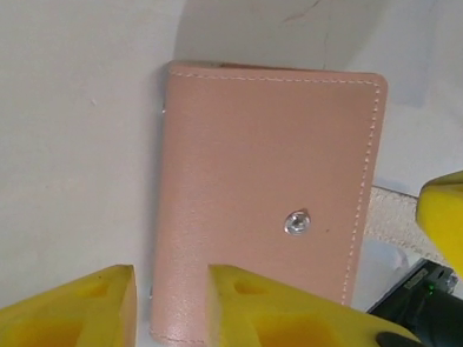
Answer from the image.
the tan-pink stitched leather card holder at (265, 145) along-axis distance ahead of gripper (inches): 2.5
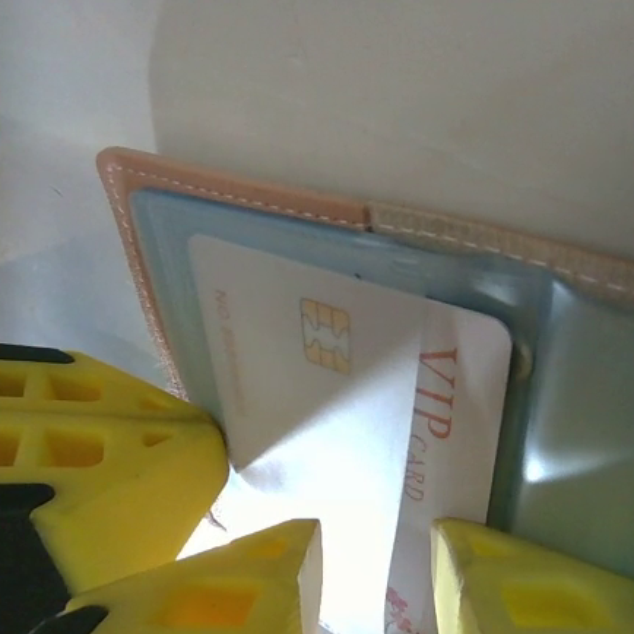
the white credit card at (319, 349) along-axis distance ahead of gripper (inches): 0.5
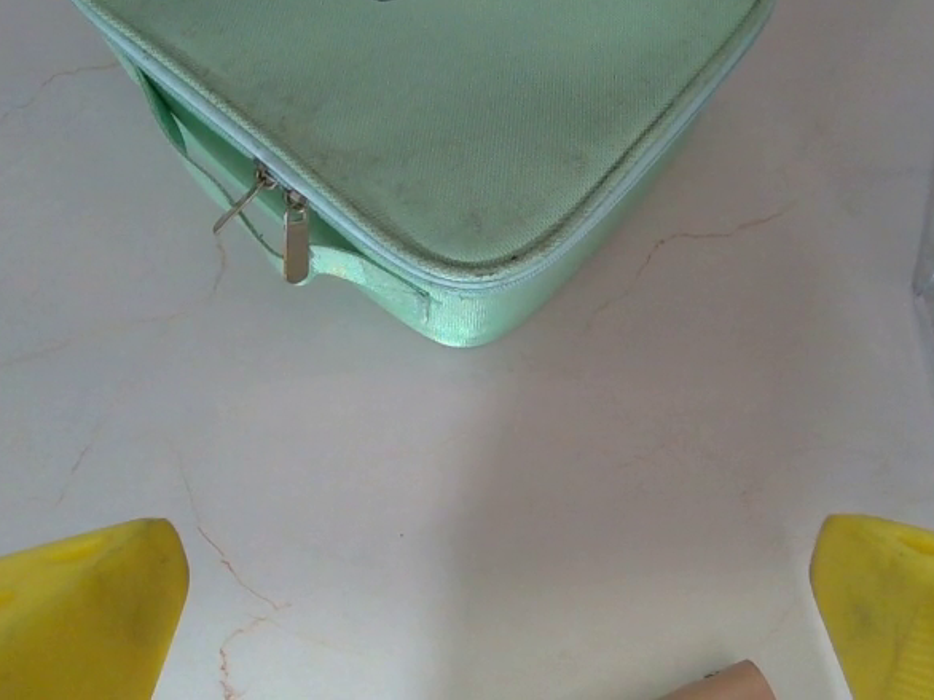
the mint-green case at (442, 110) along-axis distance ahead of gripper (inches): 6.8
